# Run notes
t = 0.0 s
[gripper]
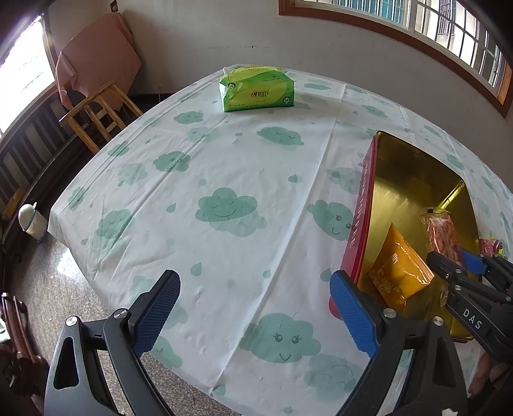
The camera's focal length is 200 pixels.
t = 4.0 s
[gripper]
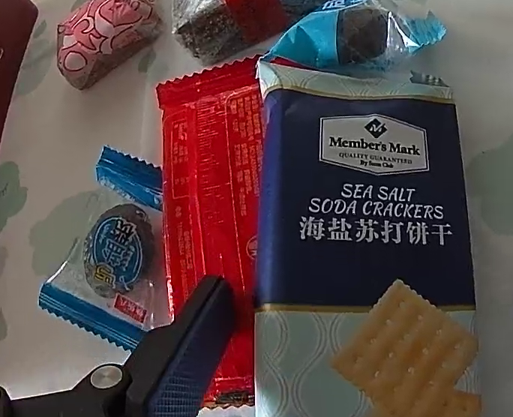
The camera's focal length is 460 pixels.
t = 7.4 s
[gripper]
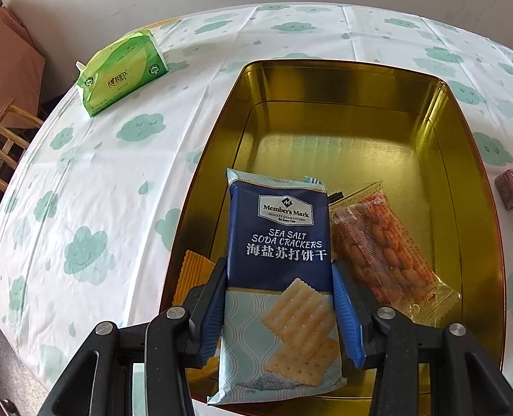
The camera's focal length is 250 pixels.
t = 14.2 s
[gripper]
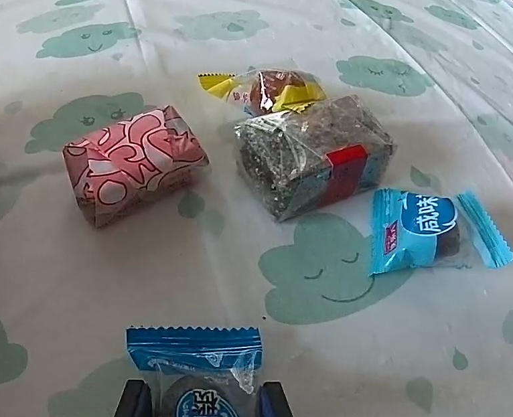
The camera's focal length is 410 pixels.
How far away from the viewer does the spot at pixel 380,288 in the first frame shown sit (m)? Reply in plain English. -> The depth of the spot at pixel 380,288 in the first frame shown is 0.15 m.
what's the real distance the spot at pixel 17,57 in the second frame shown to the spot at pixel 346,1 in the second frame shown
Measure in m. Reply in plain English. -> distance from the spot at pixel 17,57 in the second frame shown to the spot at pixel 346,1 in the second frame shown is roughly 0.21 m
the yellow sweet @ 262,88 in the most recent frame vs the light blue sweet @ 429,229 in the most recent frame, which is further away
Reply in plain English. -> Between the yellow sweet @ 262,88 in the most recent frame and the light blue sweet @ 429,229 in the most recent frame, the more distant from the lens is the yellow sweet.
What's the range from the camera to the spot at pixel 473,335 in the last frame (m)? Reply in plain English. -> The camera depth at the spot at pixel 473,335 in the last frame is 0.15 m.
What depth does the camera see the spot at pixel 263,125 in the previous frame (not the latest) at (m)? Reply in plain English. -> The spot at pixel 263,125 in the previous frame (not the latest) appears at a camera distance of 0.22 m.
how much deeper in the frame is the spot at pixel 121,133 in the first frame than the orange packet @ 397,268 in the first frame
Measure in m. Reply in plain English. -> The depth gap between the orange packet @ 397,268 in the first frame and the farther spot at pixel 121,133 in the first frame is 0.21 m.
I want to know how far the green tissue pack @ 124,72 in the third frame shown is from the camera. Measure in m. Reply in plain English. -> In camera coordinates, the green tissue pack @ 124,72 in the third frame shown has a depth of 0.27 m.
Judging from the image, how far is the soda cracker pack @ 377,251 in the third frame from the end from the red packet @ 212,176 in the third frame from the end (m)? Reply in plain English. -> The straight-line distance between the soda cracker pack @ 377,251 in the third frame from the end and the red packet @ 212,176 in the third frame from the end is 0.05 m.
